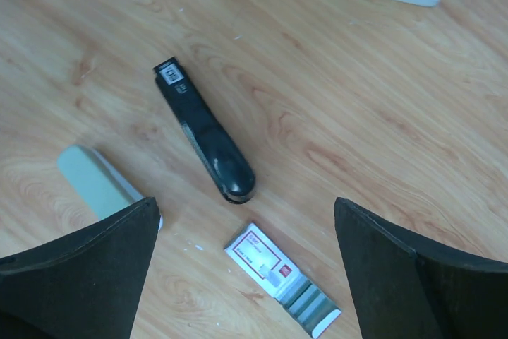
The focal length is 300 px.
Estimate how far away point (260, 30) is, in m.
0.318
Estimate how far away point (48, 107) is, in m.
0.294
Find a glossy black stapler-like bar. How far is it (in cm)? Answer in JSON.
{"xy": [226, 165], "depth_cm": 24.0}
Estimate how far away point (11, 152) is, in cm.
28.9
